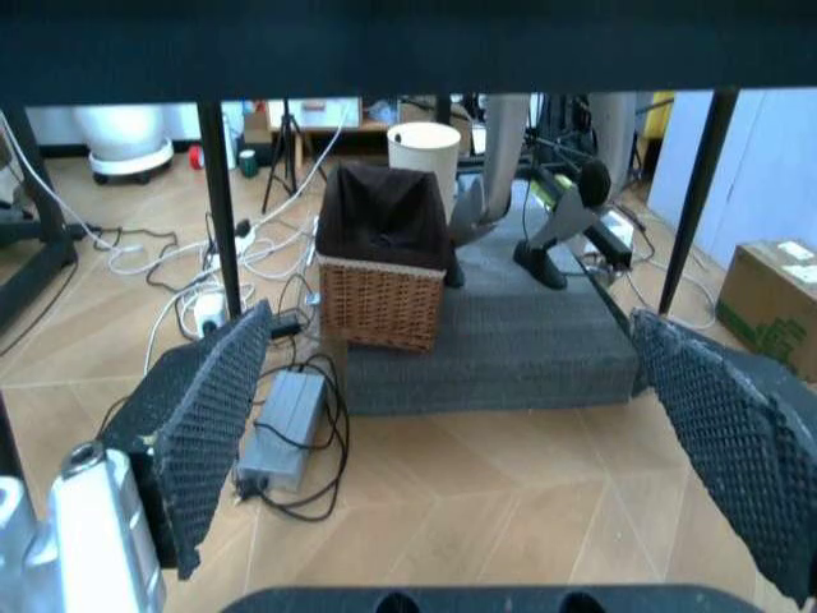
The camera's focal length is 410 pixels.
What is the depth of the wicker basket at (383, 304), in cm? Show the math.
Real span ≈ 28.9 cm
Edge pixels: (322, 297), (438, 311)
Span in the image = sqrt((438 - 322)^2 + (311 - 297)^2) = 117 px
Depth = focal length * real span / span in the image = 410 * 28.9 / 117 = 101.3 cm
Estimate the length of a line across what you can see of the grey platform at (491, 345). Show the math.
Real span ≈ 72.2 cm
Edge pixels: (391, 414), (588, 280)
Span in the image = sqrt((588 - 391)^2 + (414 - 280)^2) = 238 px
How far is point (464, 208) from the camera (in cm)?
116.5
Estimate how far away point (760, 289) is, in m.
1.259
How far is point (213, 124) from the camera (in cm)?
85.1
